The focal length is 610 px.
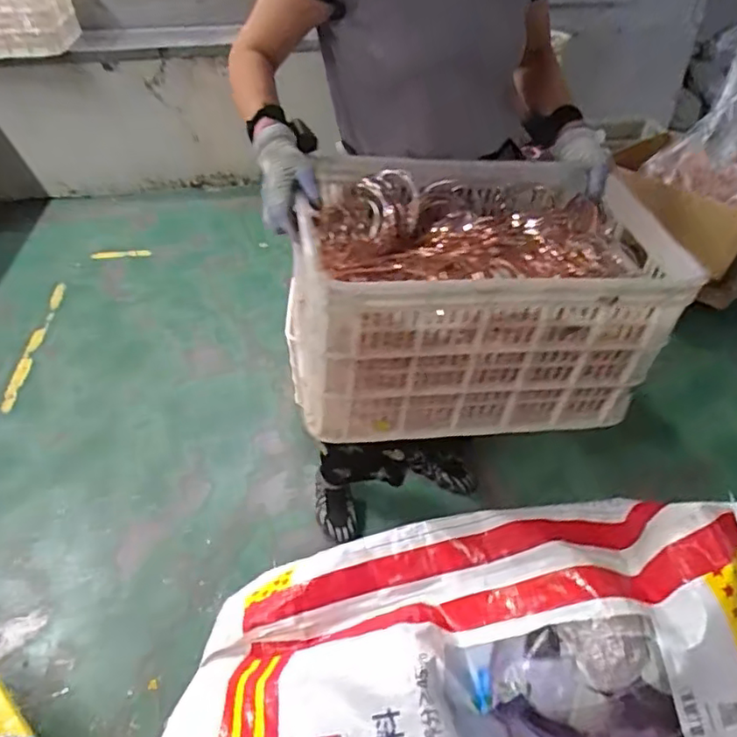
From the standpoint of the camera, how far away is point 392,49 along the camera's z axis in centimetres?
84.7

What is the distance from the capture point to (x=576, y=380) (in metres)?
0.869

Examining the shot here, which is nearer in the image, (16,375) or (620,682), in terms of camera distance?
(620,682)

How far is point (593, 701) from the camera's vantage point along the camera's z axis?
0.713 m

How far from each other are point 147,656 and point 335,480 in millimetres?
576

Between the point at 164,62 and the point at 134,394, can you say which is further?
the point at 164,62

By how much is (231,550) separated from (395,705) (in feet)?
2.775

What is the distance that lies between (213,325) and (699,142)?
1.680 m

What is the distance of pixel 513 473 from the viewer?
162.4 cm

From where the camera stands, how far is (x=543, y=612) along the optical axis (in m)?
0.788

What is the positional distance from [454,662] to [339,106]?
81.5cm

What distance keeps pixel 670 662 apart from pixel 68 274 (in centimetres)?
224.5

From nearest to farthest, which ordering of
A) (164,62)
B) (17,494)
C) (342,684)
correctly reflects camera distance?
(342,684)
(17,494)
(164,62)

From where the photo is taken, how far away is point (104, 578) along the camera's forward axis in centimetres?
145.8

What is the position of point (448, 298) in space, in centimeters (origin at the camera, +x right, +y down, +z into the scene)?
(9.7, -8.4, 73.3)

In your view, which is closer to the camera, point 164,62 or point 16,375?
point 16,375

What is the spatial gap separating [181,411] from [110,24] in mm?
1454

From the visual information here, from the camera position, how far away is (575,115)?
1.026 m

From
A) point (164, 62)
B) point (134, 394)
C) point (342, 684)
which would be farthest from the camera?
point (164, 62)

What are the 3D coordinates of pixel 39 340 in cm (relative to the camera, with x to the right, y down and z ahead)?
(-115.1, -10.0, 212.5)

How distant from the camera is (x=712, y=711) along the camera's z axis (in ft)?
2.245

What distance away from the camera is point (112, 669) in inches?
51.95

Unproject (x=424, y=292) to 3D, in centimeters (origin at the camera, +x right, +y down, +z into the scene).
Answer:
(6.7, -9.0, 71.9)
